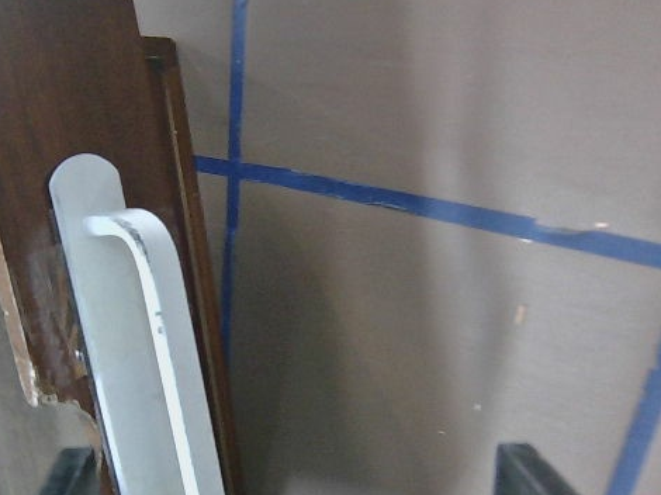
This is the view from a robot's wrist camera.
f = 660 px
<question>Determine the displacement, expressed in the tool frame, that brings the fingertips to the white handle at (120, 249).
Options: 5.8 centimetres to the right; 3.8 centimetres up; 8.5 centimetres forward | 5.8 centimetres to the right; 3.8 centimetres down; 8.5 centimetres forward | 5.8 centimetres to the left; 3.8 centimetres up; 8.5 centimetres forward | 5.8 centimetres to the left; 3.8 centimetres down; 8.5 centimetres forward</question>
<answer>5.8 centimetres to the left; 3.8 centimetres up; 8.5 centimetres forward</answer>
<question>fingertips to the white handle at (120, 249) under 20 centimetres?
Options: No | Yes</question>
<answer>Yes</answer>
